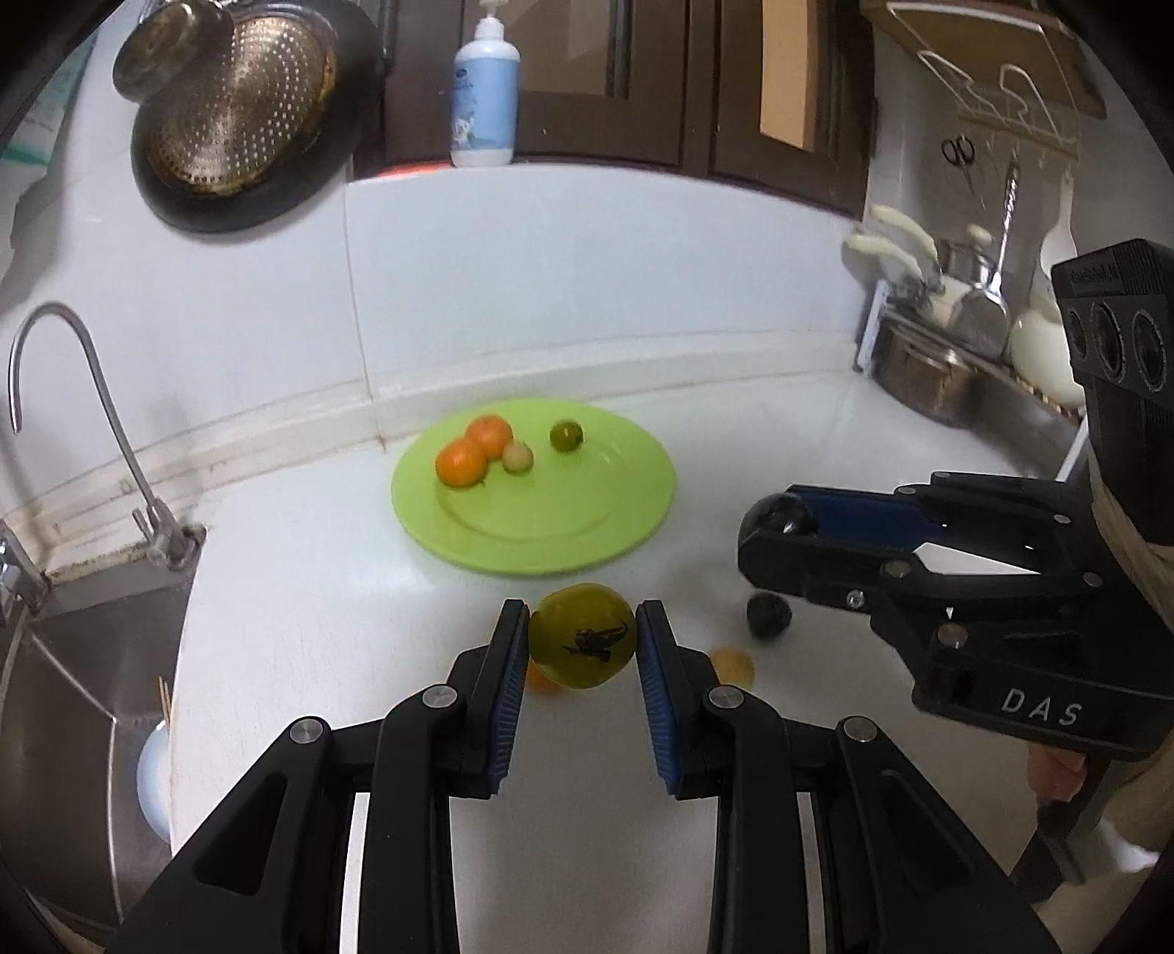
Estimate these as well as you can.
Tap the orange fruit near column 462, row 461 on its left side, camera view. Does the orange fruit near column 462, row 461 end up farther or closer, relative to the dark fruit near column 768, row 614? Format: JSON Answer: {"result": "closer"}
Suppose the robot spins its wrist half a turn around the camera's viewing axis. Would the dark fruit near column 768, row 614 then appear left or right of the orange fruit near column 462, row 461? Format: JSON Answer: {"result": "left"}
